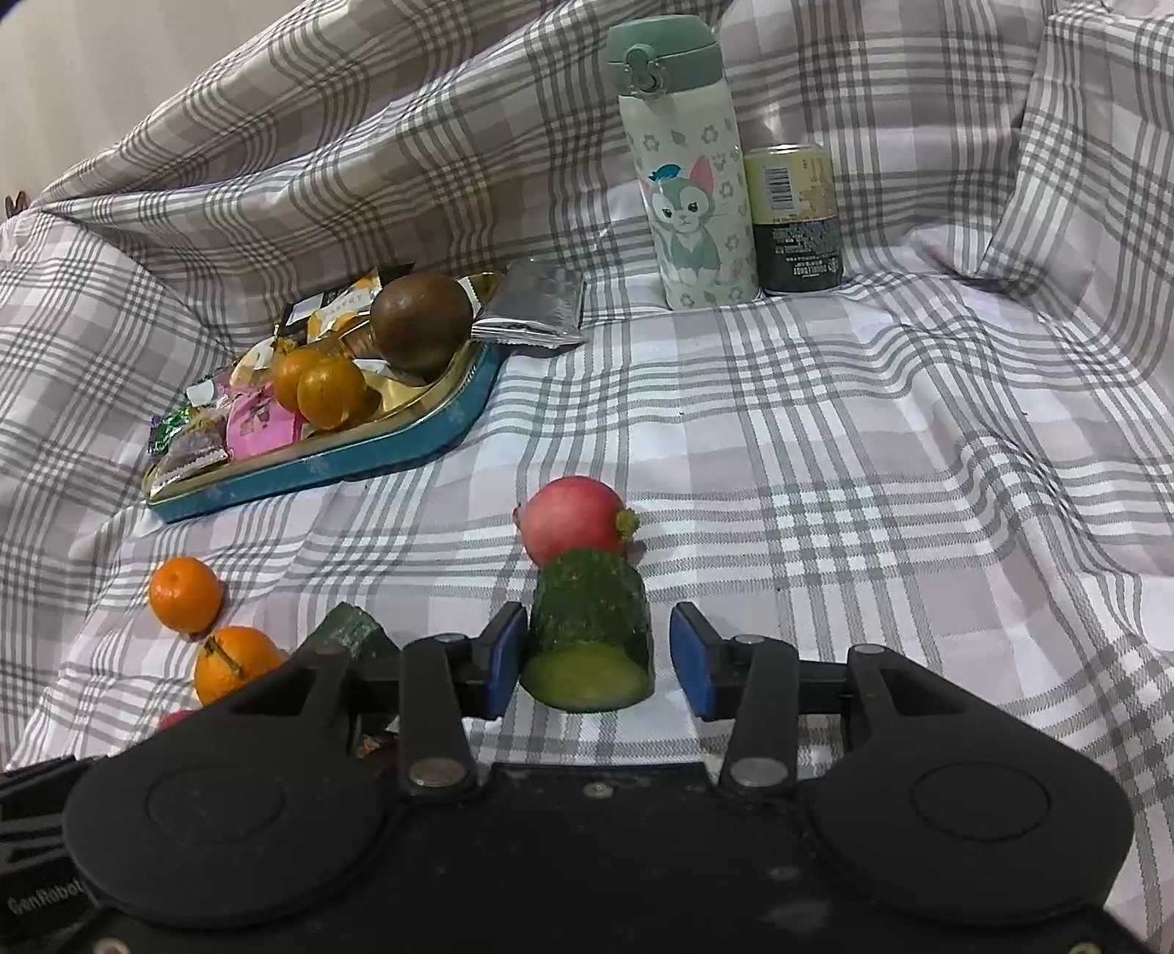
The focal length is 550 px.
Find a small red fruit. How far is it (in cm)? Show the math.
Location: (577, 518)
Edge pixels: (517, 527), (622, 508)
Size in pixels = √((622 − 517)² + (527 − 508)²) = 107 px
Actual size ≈ 3.7 cm
Depth = focal length × actual size ÷ size in pixels = 550 × 3.7 ÷ 107 = 19.0 cm
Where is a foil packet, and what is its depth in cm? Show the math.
Location: (536, 305)
Edge pixels: (490, 296), (581, 317)
Size in pixels = √((581 − 490)² + (317 − 296)²) = 93 px
Actual size ≈ 5.9 cm
Depth = focal length × actual size ÷ size in pixels = 550 × 5.9 ÷ 93 = 34.9 cm
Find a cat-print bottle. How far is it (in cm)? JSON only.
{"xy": [687, 162], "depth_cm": 25.4}
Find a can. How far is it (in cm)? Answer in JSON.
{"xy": [793, 213], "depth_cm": 28.2}
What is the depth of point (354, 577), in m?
0.22
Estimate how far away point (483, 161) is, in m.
0.34
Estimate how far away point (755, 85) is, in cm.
26.5
